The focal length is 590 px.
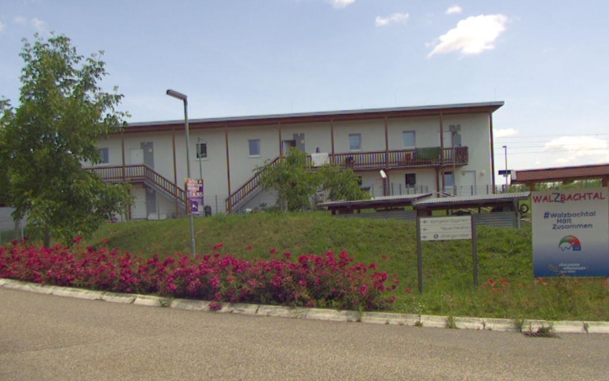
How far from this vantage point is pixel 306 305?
11130 millimetres

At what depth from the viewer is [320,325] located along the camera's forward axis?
977cm

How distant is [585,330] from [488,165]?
34851 millimetres

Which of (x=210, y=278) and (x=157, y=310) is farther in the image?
(x=210, y=278)

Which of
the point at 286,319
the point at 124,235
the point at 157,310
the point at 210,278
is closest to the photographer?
the point at 286,319

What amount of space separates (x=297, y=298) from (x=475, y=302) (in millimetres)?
3204

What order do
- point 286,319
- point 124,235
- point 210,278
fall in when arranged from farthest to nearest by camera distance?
point 124,235 > point 210,278 > point 286,319

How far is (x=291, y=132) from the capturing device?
4239 centimetres

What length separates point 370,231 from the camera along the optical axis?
52.0 feet

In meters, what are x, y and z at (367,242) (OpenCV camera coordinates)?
(1.55, 1.27, 15.41)

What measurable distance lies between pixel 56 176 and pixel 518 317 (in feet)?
45.9

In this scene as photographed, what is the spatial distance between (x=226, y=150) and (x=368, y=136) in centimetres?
995

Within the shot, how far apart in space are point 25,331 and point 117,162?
34.6m

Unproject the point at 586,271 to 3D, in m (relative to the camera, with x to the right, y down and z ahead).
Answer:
(5.56, 1.59, 12.65)

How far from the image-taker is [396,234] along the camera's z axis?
15.6 meters

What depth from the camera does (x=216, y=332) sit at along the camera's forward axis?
868 centimetres

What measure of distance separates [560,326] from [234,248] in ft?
21.5

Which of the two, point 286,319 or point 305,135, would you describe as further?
point 305,135

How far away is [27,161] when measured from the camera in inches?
725

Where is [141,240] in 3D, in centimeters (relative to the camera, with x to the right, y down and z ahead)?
(-520, 152, 1833)

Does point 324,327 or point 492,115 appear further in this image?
point 492,115

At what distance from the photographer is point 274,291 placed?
11.5 meters

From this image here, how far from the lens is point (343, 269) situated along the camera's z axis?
1194 centimetres
